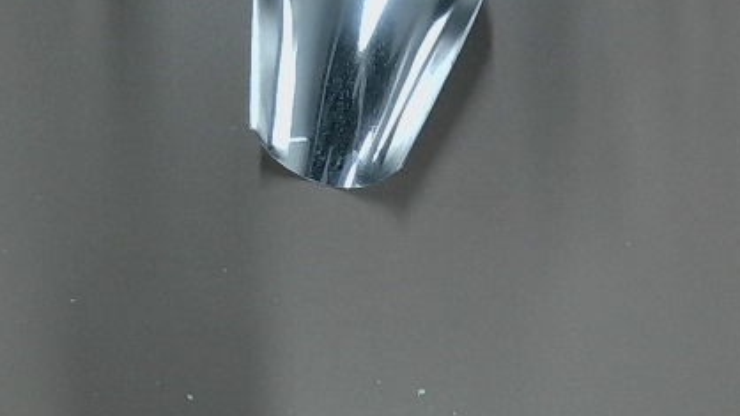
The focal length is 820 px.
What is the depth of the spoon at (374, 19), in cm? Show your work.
True size ≈ 9.0 cm
Edges: (253, 14), (470, 23)
Size in the image = √((470 - 253)² + (23 - 14)²) = 217 px
Distance = focal length × true size / size in the image = 820 × 9.0 / 217 = 34.0 cm
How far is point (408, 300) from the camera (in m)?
0.364
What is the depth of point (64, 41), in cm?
36.9
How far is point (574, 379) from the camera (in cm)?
36.2
